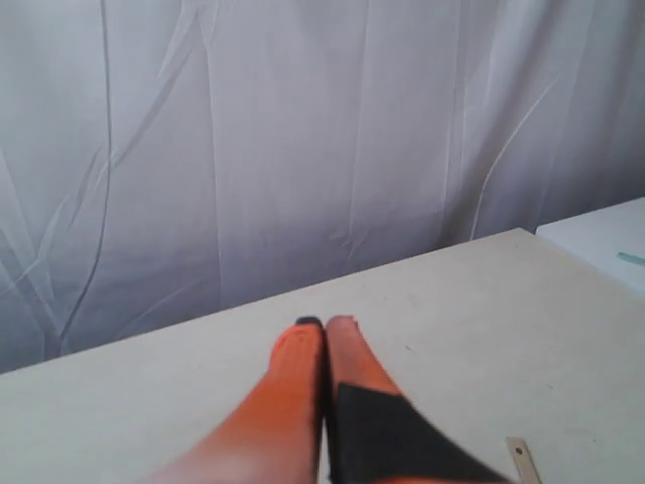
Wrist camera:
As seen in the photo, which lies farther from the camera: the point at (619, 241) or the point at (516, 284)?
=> From the camera's viewpoint, the farther of the point at (619, 241) and the point at (516, 284) is the point at (619, 241).
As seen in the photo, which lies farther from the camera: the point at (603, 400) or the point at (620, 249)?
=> From the camera's viewpoint, the farther of the point at (603, 400) and the point at (620, 249) is the point at (620, 249).
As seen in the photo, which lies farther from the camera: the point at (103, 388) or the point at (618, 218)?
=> From the camera's viewpoint, the farther of the point at (103, 388) and the point at (618, 218) is the point at (618, 218).
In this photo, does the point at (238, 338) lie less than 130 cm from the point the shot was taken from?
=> Yep
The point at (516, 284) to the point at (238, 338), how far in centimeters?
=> From the point at (516, 284) to the point at (238, 338) it is 48.2 cm.
